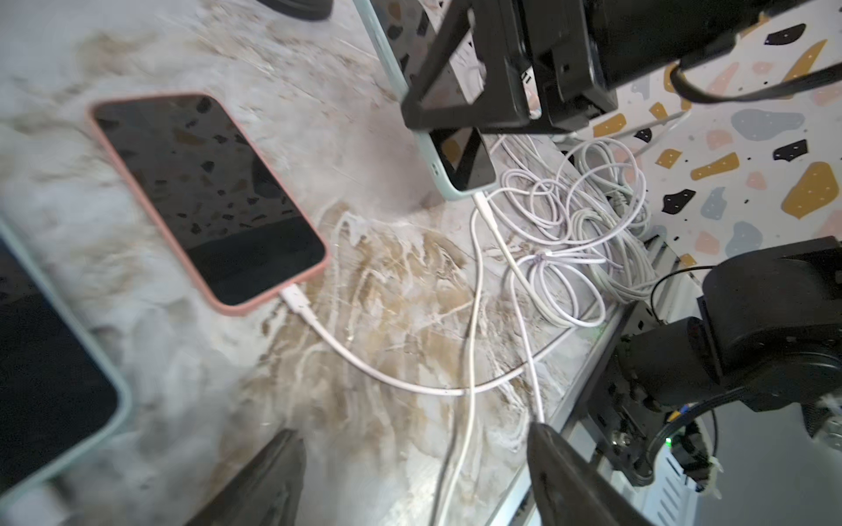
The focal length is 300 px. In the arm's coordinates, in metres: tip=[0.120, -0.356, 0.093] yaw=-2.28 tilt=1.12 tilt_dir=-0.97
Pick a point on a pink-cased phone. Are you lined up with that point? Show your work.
Pink-cased phone: at (241, 309)
Spot straight below the gripper: (346, 458)
Offset right in the image: about -0.068 m
Offset up in the image: about 0.063 m
Image right, in the arm's axes = (cos(yaw), sin(yaw)) = (cos(-2.28), sin(-2.28)) = (-0.651, -0.759)
Image up, in the arm's axes = (-sin(yaw), cos(yaw)) = (0.759, -0.651)
Move = offset right * image right + offset up * image up = -0.068 * (-0.651, -0.759) + 0.063 * (0.759, -0.651) = (0.092, 0.011) m
New position = tip + move = (0.120, -0.356) + (0.092, 0.011) = (0.212, -0.345) m
Distance to move = sqrt(0.092^2 + 0.011^2) = 0.093 m
Lined up (within 0.02 m)? 0.093 >= 0.02, so no
